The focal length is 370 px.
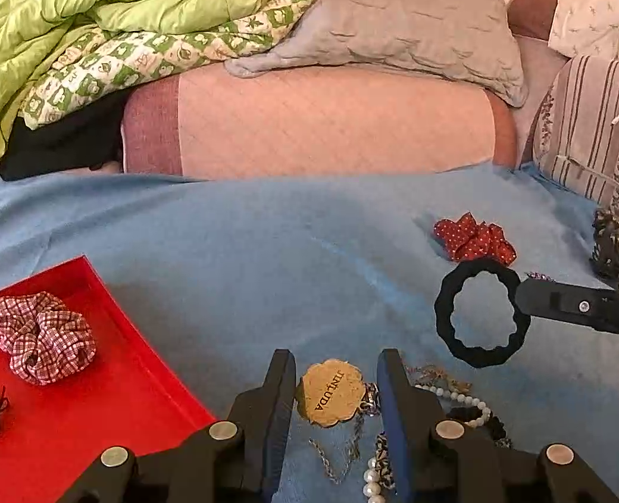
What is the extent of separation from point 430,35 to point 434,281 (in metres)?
0.538

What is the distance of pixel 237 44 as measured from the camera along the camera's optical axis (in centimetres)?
52.6

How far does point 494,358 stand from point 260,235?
11.14 inches

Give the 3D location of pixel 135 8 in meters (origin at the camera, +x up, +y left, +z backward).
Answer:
(0.406, 0.298, -0.460)

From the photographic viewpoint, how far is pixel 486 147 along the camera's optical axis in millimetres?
706

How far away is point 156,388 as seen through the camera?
0.220m

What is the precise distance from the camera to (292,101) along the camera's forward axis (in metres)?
0.572

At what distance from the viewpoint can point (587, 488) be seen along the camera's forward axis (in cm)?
4.7

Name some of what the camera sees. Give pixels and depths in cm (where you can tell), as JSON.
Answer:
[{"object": "checked scrunchie", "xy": [43, 339], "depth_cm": 20.1}, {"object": "gold tag", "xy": [325, 392], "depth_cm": 11.4}, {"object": "red tray", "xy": [150, 362], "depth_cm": 22.1}, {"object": "black hair band", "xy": [483, 315]}, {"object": "blue blanket", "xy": [233, 273], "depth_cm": 34.3}]

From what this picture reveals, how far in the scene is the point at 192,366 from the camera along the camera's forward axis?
0.244 m

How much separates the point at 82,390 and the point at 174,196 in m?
0.328

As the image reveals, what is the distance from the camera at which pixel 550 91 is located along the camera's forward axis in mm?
651

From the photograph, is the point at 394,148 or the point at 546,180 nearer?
the point at 394,148

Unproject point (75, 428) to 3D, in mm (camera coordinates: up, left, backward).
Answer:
(-110, 153, -180)

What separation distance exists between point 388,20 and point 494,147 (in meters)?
0.358

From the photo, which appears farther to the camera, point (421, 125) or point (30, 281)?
point (421, 125)

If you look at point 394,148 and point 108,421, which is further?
point 394,148

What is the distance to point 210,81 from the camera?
53.5 cm
